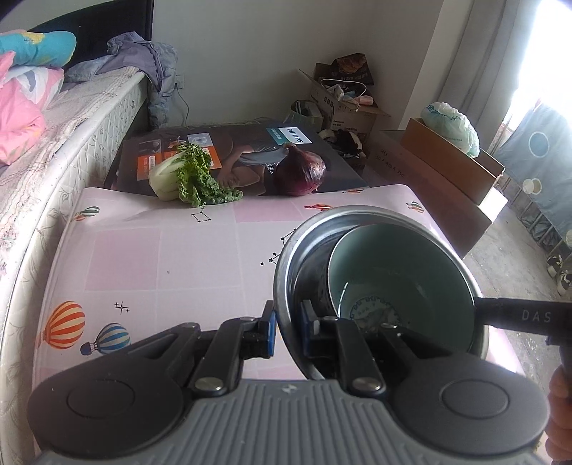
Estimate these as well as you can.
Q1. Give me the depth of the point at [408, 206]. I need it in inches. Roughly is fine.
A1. 19 in.

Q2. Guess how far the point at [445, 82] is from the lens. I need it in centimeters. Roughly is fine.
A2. 107 cm.

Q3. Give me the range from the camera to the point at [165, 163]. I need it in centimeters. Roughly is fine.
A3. 40 cm.

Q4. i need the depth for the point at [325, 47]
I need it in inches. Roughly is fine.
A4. 53 in.

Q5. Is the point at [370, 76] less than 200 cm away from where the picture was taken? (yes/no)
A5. Yes.

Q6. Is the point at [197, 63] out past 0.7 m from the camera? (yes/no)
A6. Yes.

